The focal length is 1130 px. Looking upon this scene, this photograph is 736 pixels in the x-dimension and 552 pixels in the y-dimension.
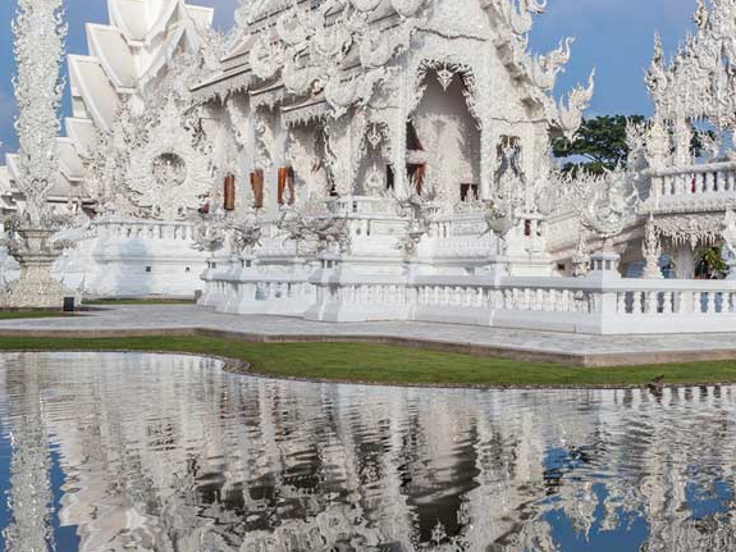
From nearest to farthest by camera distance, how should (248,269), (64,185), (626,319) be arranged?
(626,319) → (248,269) → (64,185)

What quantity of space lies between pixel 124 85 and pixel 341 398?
1630 inches

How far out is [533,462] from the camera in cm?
754

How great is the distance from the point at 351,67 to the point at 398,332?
39.4 feet

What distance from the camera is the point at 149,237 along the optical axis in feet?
112

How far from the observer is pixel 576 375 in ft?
39.9

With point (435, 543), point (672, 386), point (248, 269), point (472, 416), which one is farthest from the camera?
point (248, 269)

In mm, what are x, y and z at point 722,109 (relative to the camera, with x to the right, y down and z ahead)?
(10248, -4813, 31892)

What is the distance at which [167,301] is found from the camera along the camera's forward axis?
3175 centimetres

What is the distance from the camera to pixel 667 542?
5481 millimetres

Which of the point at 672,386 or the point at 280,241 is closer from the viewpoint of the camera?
the point at 672,386

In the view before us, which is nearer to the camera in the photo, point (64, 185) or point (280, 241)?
point (280, 241)

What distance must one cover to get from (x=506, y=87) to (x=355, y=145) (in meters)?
4.72

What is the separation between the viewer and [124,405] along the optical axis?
1069 cm

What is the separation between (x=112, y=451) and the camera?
324 inches

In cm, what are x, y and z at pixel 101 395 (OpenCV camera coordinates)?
(-263, 118, 1148)

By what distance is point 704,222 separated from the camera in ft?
89.4

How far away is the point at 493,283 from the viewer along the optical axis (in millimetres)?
18854

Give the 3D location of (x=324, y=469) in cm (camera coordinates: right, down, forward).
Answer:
(-28, 125, 740)

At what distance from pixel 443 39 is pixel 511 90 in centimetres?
258

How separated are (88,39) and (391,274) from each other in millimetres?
34264

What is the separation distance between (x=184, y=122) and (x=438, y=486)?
107ft

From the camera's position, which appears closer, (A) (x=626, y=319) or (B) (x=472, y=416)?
(B) (x=472, y=416)
